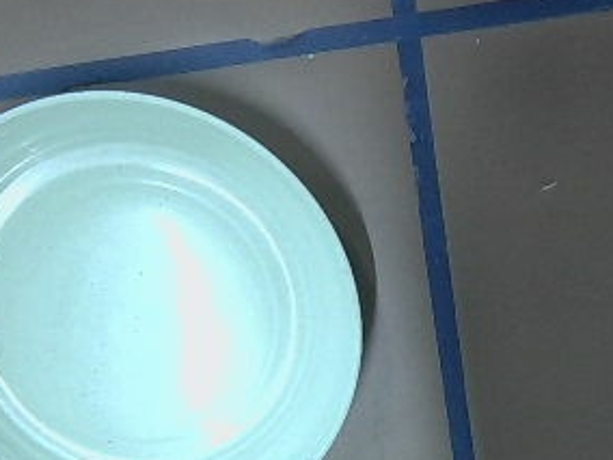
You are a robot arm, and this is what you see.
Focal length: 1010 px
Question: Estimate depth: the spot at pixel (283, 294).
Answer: 43.4 centimetres.

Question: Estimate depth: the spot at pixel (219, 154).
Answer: 41.9 centimetres.

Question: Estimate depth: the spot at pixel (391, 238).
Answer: 43.5 centimetres.

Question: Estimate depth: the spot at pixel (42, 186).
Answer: 43.4 centimetres.

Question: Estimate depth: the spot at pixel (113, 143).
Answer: 42.5 centimetres.

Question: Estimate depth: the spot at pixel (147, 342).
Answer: 44.7 centimetres.

